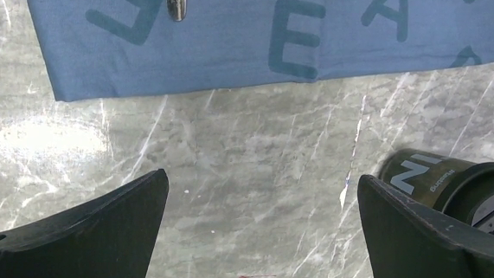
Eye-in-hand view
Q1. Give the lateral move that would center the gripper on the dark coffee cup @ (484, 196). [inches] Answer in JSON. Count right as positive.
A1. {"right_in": 6}

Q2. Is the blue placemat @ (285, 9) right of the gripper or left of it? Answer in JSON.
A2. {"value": "right"}

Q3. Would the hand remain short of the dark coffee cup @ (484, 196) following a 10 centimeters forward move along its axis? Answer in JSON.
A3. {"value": false}

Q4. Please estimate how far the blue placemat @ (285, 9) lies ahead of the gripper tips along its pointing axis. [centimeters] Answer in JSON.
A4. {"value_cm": 16}

